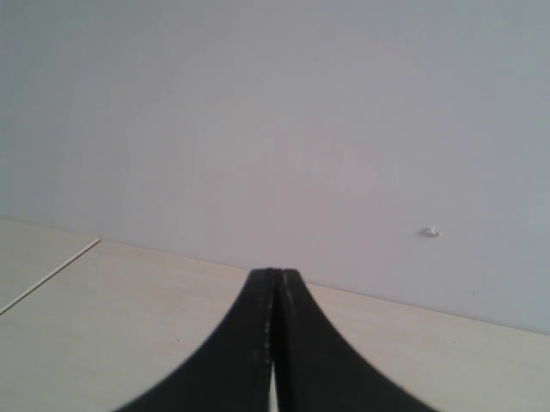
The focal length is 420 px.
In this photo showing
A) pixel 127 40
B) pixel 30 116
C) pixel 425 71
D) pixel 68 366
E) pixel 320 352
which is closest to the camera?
pixel 320 352

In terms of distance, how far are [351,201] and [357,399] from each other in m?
0.534

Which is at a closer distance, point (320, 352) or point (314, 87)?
point (320, 352)

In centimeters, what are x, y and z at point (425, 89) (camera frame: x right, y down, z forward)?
(18.3, -11.7, 51.2)

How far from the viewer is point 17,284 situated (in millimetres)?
562

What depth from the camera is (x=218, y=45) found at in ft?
1.779

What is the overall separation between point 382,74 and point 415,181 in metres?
0.147

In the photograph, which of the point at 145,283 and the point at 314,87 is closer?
the point at 314,87

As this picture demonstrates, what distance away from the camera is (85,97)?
1.997ft

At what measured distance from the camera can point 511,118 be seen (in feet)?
1.658

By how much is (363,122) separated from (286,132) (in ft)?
0.335

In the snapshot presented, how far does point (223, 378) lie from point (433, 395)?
1.567ft

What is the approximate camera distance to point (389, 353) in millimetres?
520

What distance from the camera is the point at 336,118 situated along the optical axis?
547mm

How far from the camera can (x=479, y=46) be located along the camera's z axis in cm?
48.3

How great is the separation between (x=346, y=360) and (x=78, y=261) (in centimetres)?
64.6

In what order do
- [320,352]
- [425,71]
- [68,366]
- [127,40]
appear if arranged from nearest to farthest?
[320,352]
[68,366]
[425,71]
[127,40]

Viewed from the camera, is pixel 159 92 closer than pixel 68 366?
No

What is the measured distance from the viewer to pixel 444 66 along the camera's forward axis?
499mm

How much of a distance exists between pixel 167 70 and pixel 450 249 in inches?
17.91

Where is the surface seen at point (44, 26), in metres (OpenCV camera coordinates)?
(-0.311, -0.219, 0.580)

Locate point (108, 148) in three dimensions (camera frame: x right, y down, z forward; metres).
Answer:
(-0.245, -0.058, 0.633)

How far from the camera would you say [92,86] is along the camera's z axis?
60.0cm
